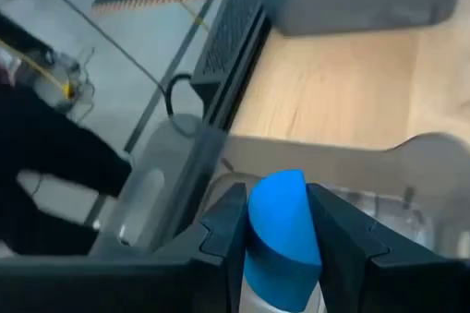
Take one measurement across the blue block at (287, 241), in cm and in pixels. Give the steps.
True size: about 1.9 cm
Edges: (253, 241), (317, 241)
Size in the image = 317 - 253 = 64 px
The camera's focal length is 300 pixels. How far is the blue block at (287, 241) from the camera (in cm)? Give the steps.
Distance from the camera = focal length * true size / size in the image = 300 * 1.9 / 64 = 8.9 cm
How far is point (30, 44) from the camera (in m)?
2.250
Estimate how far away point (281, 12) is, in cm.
31.4
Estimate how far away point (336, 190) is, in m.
0.231
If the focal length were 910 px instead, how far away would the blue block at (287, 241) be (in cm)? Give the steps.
Distance from the camera = focal length * true size / size in the image = 910 * 1.9 / 64 = 27.0 cm
